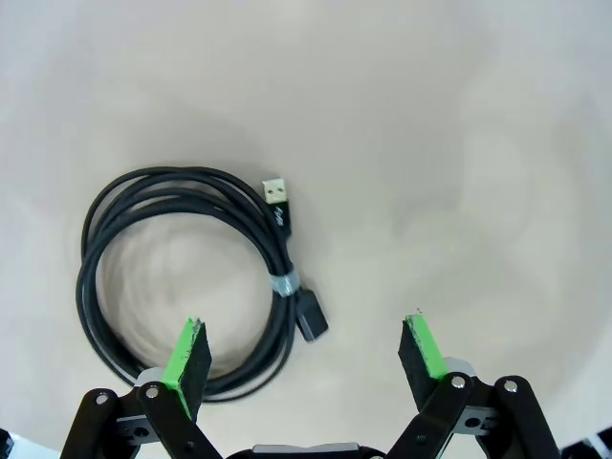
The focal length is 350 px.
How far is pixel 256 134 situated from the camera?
184 mm

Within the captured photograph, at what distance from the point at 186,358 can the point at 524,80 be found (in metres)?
0.250

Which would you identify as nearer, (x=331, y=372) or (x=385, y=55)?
(x=385, y=55)

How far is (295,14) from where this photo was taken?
165 millimetres

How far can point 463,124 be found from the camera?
0.626 feet

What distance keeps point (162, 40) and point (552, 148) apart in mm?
265

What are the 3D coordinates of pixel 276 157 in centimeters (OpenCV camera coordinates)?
(-1.6, -4.4, 18.8)

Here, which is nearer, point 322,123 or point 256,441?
point 322,123

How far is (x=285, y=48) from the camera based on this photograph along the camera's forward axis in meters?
0.170

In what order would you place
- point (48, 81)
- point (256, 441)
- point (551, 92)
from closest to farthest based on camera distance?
1. point (48, 81)
2. point (551, 92)
3. point (256, 441)

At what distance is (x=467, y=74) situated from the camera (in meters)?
0.181

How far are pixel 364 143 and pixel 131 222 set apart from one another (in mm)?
140

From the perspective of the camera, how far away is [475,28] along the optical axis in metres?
0.172

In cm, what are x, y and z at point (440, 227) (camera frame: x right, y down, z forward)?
(8.5, -0.6, 20.9)

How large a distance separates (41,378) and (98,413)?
0.238 metres

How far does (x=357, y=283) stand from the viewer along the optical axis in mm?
216

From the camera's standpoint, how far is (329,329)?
225 millimetres

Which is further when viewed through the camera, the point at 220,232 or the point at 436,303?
the point at 436,303

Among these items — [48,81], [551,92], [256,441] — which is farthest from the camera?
[256,441]

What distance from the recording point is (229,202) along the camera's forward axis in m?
0.185

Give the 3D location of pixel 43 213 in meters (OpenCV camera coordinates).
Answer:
(-0.174, -0.015, 0.183)

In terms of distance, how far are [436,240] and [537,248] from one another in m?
0.093

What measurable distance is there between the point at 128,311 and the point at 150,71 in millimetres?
153
